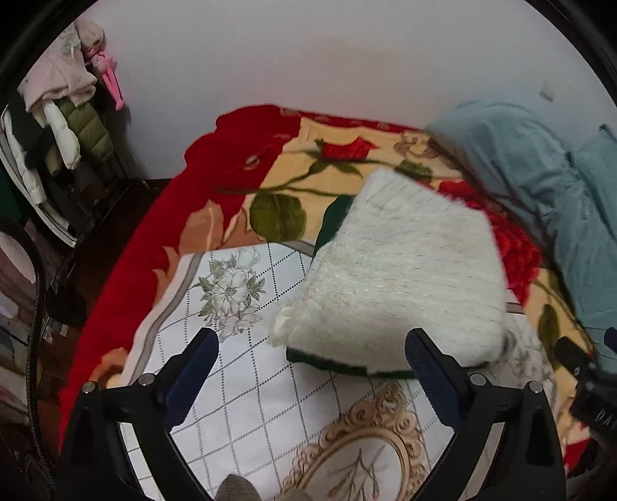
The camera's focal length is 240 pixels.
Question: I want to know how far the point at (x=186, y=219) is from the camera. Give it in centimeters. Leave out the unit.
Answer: 60.3

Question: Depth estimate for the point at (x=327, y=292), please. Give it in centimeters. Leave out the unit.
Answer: 36.3

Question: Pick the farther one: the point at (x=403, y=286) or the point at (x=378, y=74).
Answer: point at (x=378, y=74)

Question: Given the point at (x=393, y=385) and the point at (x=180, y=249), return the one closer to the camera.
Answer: point at (x=393, y=385)

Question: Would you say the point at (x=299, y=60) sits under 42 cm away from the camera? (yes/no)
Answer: no

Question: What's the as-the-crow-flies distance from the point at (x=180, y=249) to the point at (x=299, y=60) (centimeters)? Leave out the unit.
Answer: 88.0

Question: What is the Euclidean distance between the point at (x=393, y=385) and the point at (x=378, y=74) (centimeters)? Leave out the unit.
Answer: 105.7

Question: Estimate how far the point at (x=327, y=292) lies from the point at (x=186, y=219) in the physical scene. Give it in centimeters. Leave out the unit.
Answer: 48.1

